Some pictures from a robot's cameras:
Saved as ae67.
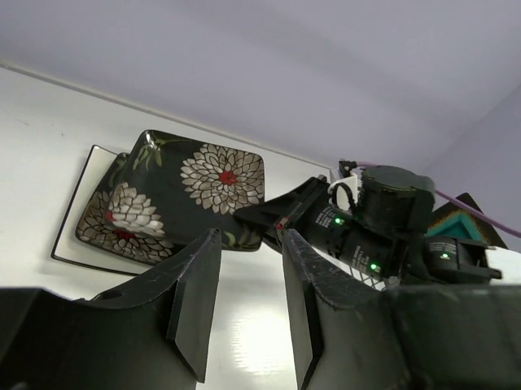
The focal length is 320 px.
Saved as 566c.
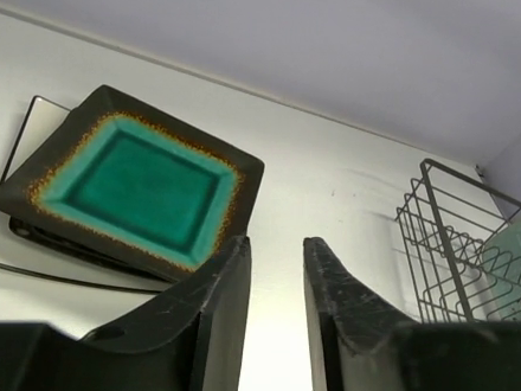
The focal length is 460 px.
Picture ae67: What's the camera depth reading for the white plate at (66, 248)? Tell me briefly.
Depth: 382 millimeters.
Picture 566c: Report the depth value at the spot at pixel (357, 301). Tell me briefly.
Looks like 89 millimeters.
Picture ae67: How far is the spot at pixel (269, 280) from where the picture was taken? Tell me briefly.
Estimated at 523 millimeters.
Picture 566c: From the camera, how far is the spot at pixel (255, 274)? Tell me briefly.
Close to 511 millimeters.
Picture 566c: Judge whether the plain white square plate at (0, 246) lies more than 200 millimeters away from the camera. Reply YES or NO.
YES.
